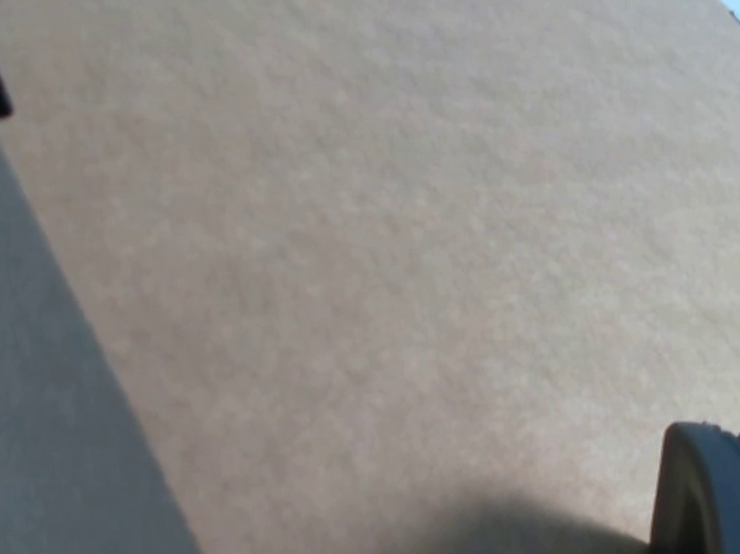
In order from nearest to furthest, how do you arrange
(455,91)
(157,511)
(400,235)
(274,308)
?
(157,511), (274,308), (400,235), (455,91)

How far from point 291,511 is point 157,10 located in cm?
8.0

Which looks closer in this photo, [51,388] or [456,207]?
[51,388]

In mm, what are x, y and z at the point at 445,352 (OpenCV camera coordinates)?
(10, 10, 119)

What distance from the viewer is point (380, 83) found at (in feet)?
0.505

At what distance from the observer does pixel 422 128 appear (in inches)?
5.98

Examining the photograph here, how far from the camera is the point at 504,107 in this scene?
6.75 inches

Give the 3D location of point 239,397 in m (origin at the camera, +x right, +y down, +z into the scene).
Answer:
(-0.014, 0.013, 0.097)

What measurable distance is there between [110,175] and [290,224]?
0.077 feet

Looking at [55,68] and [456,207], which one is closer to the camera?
[55,68]

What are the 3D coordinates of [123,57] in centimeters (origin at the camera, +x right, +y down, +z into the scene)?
(-3.3, -3.0, 12.3)

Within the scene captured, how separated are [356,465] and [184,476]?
0.80 inches

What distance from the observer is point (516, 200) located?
0.152 meters

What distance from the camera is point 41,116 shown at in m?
0.108

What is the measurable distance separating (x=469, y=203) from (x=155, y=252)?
2.31 inches

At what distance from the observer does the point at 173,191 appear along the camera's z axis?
11.2 cm

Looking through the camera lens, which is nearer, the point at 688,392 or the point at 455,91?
the point at 688,392

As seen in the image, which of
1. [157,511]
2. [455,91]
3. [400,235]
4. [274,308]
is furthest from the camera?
[455,91]

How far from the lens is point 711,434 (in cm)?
11.0

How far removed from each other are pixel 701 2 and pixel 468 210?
0.178 metres

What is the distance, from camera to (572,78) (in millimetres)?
195

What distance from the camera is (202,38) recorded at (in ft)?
0.444

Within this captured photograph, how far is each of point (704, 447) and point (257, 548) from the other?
0.178ft
